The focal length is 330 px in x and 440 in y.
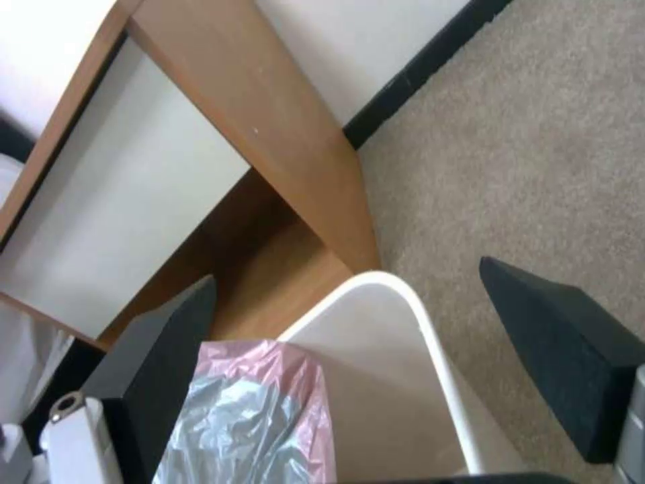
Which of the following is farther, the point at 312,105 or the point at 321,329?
the point at 312,105

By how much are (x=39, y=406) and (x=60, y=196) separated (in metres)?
0.279

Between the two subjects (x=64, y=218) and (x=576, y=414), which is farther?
(x=64, y=218)

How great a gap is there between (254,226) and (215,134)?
428 millimetres

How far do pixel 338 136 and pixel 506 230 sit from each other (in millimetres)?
356

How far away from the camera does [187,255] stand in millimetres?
741

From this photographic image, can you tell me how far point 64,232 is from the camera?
39.4 cm

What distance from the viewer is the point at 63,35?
1.882 feet

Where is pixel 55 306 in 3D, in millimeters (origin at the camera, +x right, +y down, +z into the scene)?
(-383, 69, 462)

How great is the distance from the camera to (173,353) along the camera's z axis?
9.7cm

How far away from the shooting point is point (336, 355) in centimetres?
24.0

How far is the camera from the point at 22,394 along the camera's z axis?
0.469m

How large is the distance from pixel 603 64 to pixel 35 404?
894 mm

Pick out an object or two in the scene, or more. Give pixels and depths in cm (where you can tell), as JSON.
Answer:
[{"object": "table", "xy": [269, 121], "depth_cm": 42.9}, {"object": "garbage bag", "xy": [249, 417], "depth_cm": 22.5}, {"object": "trash can", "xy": [431, 336]}]

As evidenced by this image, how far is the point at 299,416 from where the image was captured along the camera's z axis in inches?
8.47

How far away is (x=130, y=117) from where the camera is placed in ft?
1.073

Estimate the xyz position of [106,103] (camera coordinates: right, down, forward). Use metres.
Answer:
(-0.212, -0.101, 0.317)

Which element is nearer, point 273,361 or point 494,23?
point 273,361
